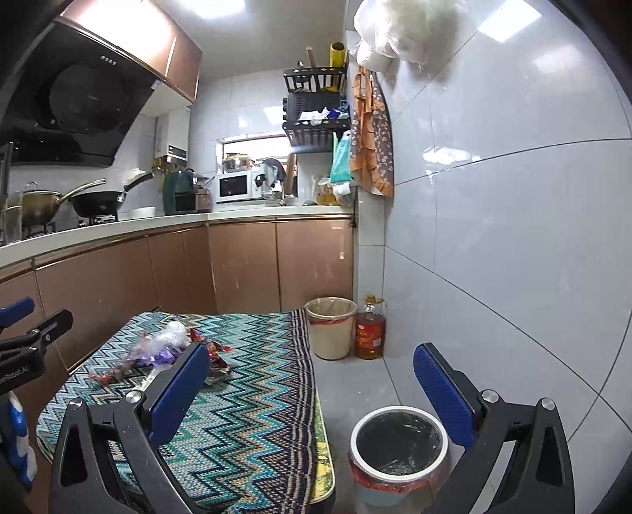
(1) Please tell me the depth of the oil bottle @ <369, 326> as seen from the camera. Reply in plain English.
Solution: 48.2 inches, roughly.
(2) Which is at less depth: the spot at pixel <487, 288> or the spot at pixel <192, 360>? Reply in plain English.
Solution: The spot at pixel <192, 360> is nearer.
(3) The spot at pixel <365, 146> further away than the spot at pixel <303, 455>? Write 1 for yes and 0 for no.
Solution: 1
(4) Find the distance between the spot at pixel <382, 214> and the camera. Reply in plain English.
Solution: 47.5 inches, roughly.
